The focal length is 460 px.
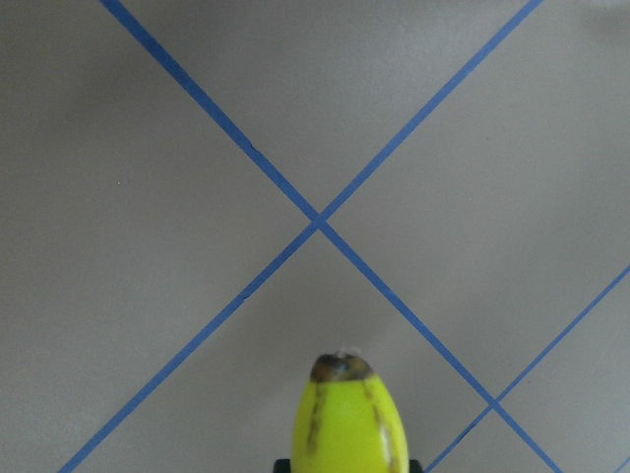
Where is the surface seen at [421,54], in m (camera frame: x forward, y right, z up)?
(0.419, 0.098, 0.168)

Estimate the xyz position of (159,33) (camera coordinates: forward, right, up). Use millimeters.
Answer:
(341, -116, 153)

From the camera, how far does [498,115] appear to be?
471 millimetres

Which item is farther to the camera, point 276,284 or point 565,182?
point 565,182

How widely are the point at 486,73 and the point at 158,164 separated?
32.2 cm

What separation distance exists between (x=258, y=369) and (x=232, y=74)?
287 millimetres

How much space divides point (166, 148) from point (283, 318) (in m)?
0.201

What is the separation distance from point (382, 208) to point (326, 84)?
0.134m

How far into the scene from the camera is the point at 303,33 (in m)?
0.377

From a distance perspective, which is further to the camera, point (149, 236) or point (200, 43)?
point (149, 236)

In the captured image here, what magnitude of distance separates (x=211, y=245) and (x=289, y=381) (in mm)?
182

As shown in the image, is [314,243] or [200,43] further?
[314,243]

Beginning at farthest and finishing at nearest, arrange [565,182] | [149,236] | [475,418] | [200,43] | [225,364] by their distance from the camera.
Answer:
[475,418] > [565,182] > [225,364] > [149,236] > [200,43]

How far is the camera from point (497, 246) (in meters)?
0.532

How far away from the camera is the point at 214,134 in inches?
14.92

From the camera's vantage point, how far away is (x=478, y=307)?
555 millimetres

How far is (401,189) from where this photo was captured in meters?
0.460

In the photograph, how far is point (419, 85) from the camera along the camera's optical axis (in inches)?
16.87

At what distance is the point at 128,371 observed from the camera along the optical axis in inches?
16.68

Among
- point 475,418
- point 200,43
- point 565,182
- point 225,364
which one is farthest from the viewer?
point 475,418

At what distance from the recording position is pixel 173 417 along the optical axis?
0.457m

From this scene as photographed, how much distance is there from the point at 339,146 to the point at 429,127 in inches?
3.80

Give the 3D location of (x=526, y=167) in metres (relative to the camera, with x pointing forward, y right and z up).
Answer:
(0.506, 0.234, 0.079)
